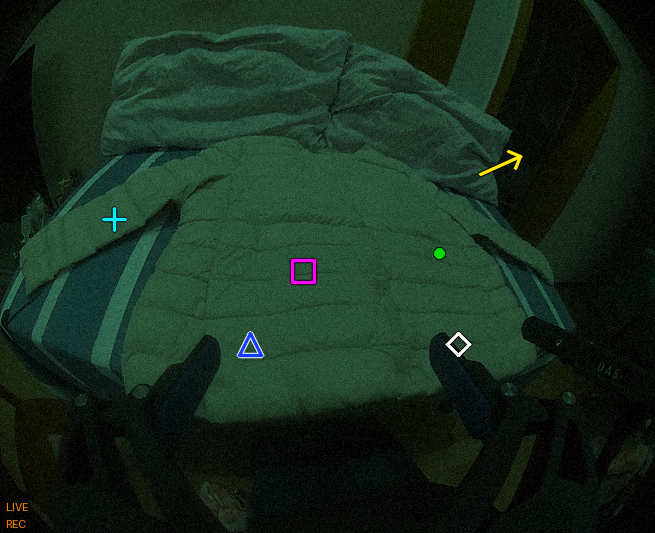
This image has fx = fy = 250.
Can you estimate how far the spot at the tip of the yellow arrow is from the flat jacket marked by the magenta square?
Approximately 164.9 cm
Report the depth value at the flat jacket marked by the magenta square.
Approximately 27.4 cm
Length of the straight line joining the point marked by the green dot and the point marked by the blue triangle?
Approximately 30.5 cm
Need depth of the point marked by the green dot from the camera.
Approximately 36.6 cm
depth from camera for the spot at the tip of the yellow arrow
Approximately 111.3 cm
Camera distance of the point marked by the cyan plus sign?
Approximately 27.3 cm
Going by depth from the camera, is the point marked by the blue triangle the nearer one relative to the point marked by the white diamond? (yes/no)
Yes
